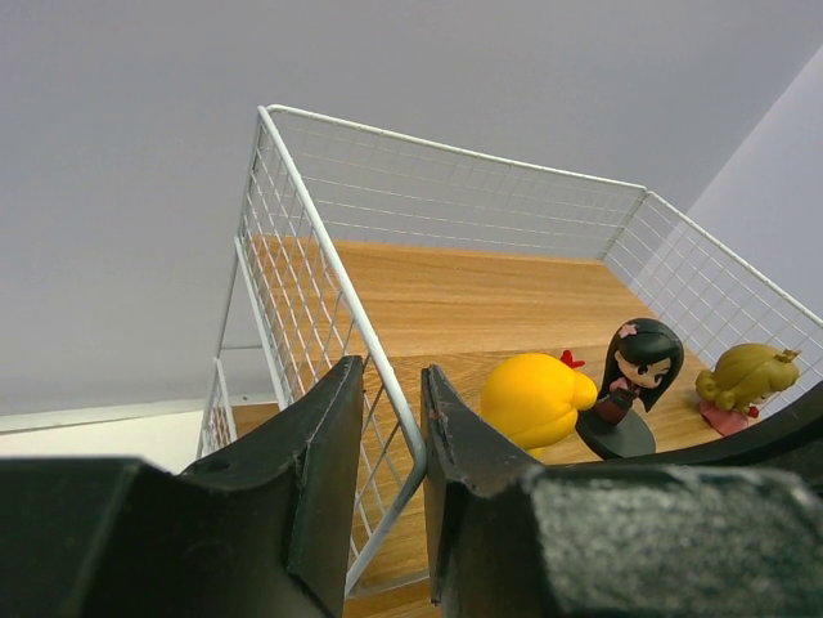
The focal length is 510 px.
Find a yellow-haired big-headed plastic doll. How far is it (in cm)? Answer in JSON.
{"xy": [752, 372], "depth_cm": 27.3}
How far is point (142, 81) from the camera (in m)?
0.385
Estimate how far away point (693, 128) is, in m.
0.692
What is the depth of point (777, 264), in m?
0.733
